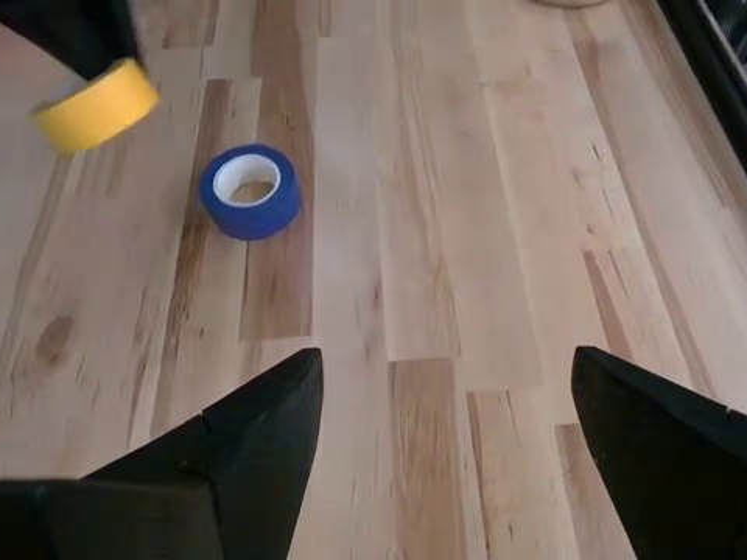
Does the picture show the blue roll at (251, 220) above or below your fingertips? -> In the picture, the blue roll at (251, 220) is above the fingertips.
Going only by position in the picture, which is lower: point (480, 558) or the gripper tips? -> In the picture, point (480, 558) appears lower than the gripper tips.
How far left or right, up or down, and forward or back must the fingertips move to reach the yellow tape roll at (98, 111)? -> Reaching the yellow tape roll at (98, 111) means the fingers travel 176 mm left, 46 mm up and 186 mm forward.
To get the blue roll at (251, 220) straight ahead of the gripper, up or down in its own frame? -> To aim directly at the blue roll at (251, 220), the end effector must shift, in its own frame, down.
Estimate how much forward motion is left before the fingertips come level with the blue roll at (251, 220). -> Along where the gripper points, the separation between its tips and the blue roll at (251, 220) is 218 mm.
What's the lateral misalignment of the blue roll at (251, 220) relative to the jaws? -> The side offset from the fingertips to the blue roll at (251, 220) works out to 111 mm left.
